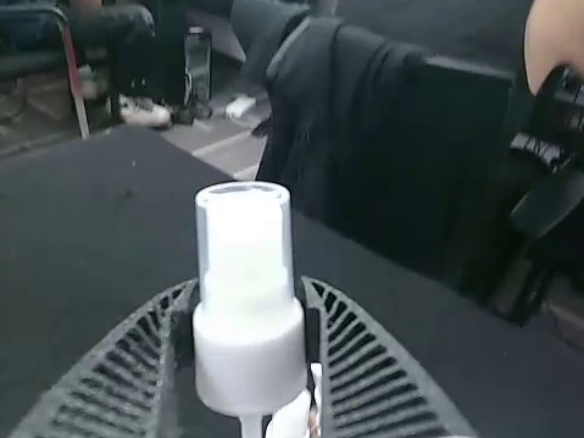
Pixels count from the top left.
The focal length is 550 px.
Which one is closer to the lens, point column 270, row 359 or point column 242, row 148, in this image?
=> Point column 270, row 359.
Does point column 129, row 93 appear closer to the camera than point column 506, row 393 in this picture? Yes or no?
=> No.
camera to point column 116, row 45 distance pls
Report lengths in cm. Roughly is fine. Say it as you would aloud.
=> One hundred eighty-eight centimetres.
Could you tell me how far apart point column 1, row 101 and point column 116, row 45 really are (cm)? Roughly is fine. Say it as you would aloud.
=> Sixty-five centimetres.
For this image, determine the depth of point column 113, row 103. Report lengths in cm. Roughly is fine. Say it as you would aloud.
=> Two hundred two centimetres.
